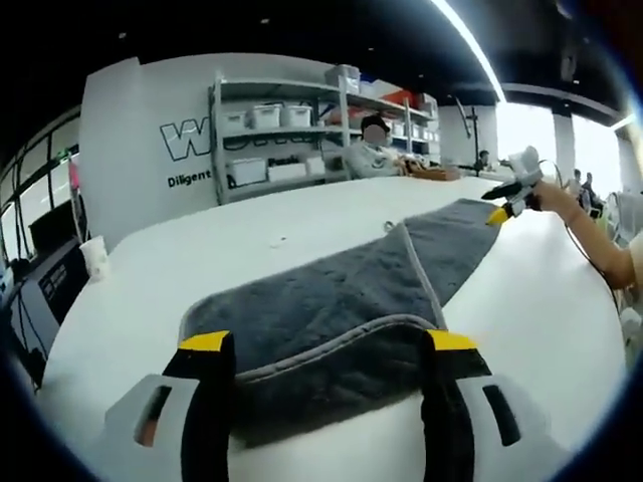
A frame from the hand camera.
Query: Which is the closer of the two, the grey towel at pixel [342, 321] or the white tabletop at pixel [201, 260]?
Result: The grey towel.
Query: What's nearer the camera in this picture, the spot at [453, 300] or the table at pixel [281, 216]?
Result: The spot at [453, 300].
Query: Depth estimate for the spot at [197, 83], please.
Result: Approximately 165.7 cm.
Query: Depth estimate for the spot at [389, 170], please.
Result: Approximately 157.0 cm.
Query: Guess how far the spot at [302, 74] is from the lens.
Result: Approximately 243.2 cm.
